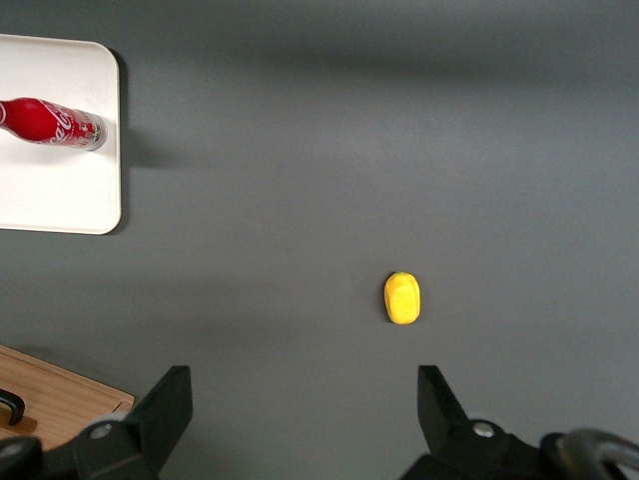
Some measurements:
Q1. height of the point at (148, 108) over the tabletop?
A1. 0.0cm

